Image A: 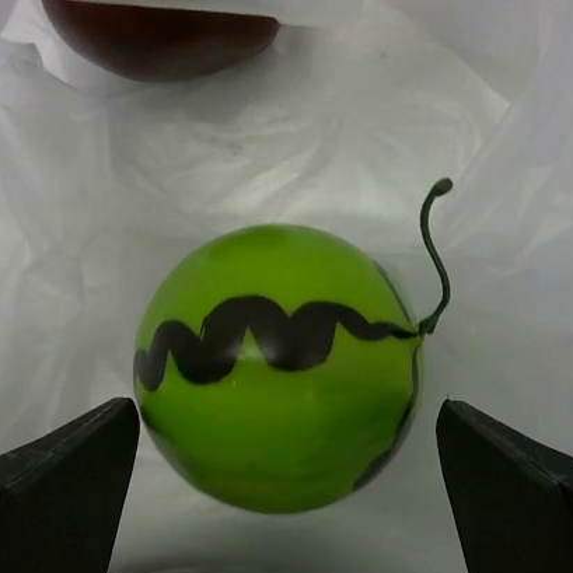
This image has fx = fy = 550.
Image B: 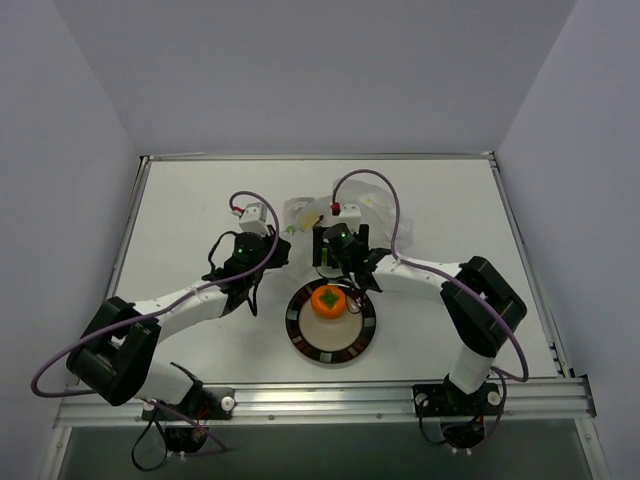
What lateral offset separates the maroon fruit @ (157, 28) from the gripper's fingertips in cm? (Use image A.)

4.1 to the left

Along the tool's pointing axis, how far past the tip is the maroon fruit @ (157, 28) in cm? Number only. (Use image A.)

10.4

